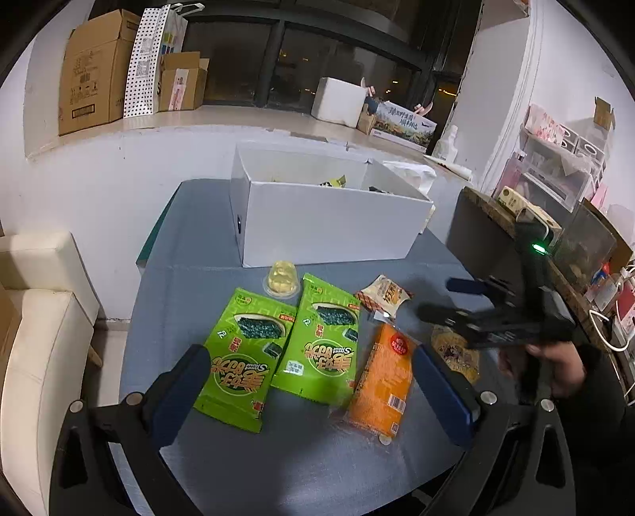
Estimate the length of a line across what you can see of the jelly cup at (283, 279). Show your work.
Actual size ≈ 4.0 cm
Endpoints: (265, 278), (299, 281)
Size in pixels = √((299 - 265)² + (281 - 278)²) = 34 px
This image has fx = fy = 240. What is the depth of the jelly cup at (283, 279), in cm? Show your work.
Depth = focal length × actual size / size in pixels = 240 × 4.0 / 34 = 28.2 cm
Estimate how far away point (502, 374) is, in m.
0.264
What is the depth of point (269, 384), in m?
0.191
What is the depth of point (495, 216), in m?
0.575
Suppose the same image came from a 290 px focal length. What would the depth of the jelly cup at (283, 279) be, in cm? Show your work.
Depth = focal length × actual size / size in pixels = 290 × 4.0 / 34 = 34.1 cm
